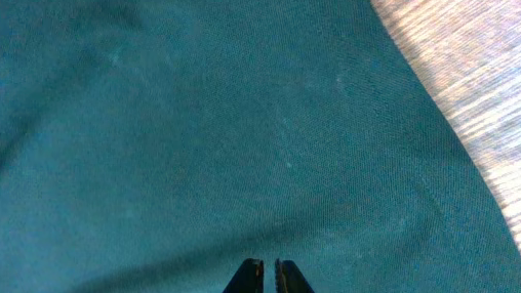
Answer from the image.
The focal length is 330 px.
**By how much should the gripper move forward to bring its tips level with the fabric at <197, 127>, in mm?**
78 mm forward.

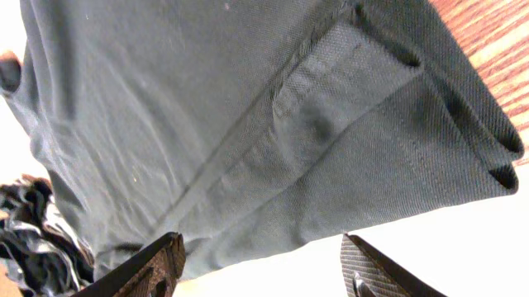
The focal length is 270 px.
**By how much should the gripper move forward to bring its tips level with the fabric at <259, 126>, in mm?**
79 mm forward.

